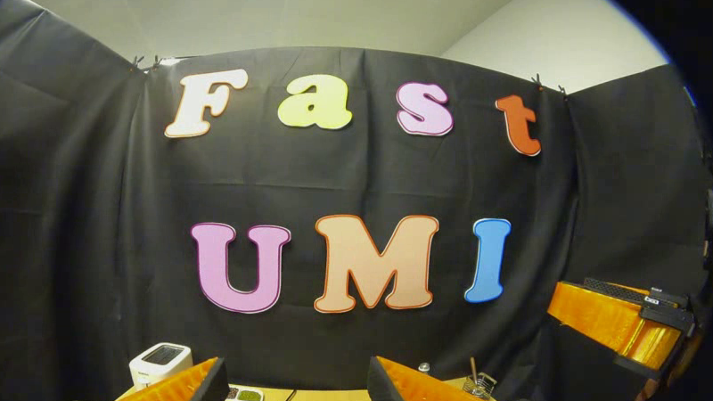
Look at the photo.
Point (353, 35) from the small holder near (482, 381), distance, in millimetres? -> 1518
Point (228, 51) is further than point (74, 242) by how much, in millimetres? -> 404
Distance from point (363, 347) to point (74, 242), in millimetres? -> 964
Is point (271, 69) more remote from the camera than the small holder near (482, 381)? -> Yep
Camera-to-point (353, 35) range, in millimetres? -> 1067
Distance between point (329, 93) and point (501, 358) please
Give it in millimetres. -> 1122
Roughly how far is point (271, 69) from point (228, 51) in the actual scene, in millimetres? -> 327
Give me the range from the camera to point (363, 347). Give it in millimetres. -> 711
